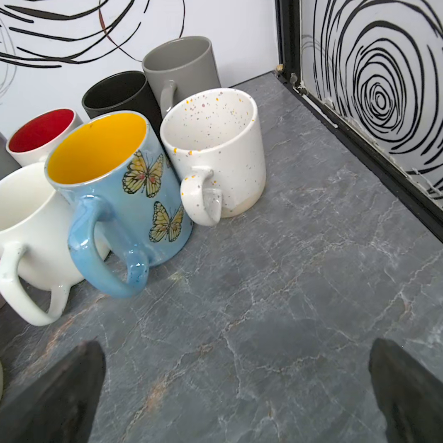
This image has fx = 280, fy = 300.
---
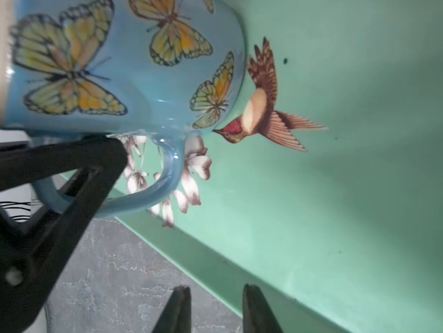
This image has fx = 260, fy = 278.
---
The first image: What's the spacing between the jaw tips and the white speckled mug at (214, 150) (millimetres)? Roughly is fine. 150 mm.
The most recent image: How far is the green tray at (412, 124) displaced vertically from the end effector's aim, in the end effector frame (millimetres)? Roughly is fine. Up 52 mm.
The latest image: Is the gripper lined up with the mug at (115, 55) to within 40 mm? No.
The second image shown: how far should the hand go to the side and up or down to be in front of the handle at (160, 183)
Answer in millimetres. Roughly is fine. Left 34 mm, up 7 mm.
